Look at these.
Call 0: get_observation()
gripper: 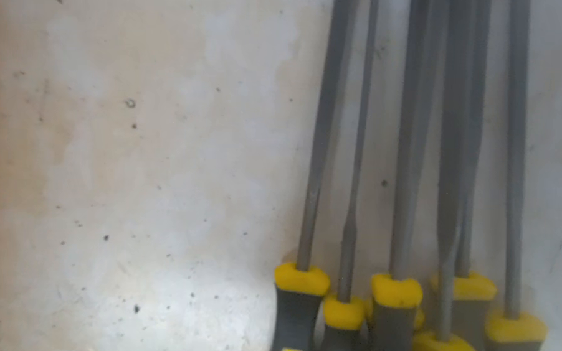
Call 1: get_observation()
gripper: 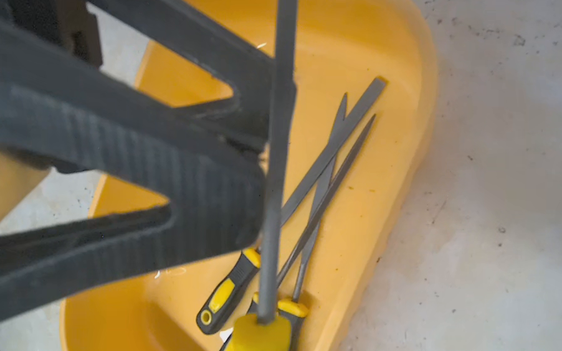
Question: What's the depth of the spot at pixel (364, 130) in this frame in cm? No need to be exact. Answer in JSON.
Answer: {"result_cm": 23}

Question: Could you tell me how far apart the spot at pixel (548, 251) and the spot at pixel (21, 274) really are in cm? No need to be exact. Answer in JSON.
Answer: {"result_cm": 20}

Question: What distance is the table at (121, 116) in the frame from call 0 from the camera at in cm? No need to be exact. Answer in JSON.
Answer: {"result_cm": 13}

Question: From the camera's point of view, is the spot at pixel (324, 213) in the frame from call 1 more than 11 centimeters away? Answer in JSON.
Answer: {"result": true}

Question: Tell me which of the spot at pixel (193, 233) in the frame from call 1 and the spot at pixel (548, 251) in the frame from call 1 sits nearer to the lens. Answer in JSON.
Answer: {"result": "spot at pixel (193, 233) in the frame from call 1"}

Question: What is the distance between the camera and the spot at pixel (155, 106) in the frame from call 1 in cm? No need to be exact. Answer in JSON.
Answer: {"result_cm": 6}

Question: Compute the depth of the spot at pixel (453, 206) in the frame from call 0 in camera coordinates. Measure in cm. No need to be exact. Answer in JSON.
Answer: {"result_cm": 12}

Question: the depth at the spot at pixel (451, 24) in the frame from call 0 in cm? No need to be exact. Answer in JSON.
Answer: {"result_cm": 12}

